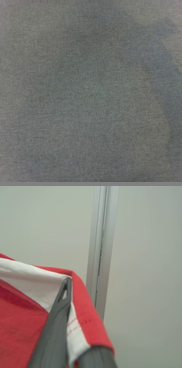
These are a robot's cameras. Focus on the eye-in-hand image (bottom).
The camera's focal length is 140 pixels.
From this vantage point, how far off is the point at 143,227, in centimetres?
35.6 cm.
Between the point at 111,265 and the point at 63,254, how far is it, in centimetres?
14.9 cm.
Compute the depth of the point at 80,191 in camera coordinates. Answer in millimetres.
381 mm.
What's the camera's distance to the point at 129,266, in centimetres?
37.6 cm.
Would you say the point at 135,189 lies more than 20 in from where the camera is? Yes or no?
No.
